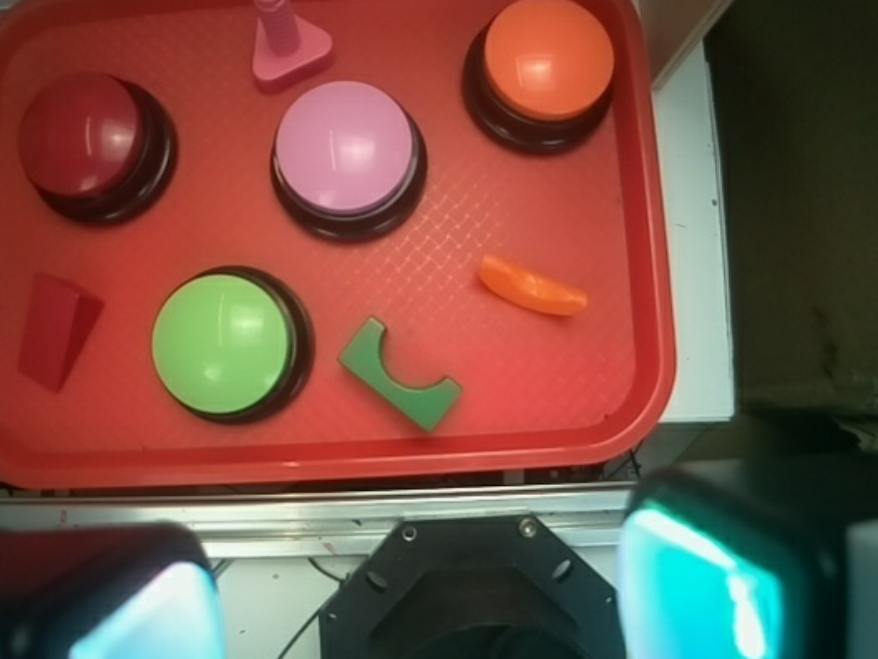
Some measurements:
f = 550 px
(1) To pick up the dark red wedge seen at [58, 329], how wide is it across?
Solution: 3.6 cm.
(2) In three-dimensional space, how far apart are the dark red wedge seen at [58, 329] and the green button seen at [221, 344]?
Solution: 10.7 cm.
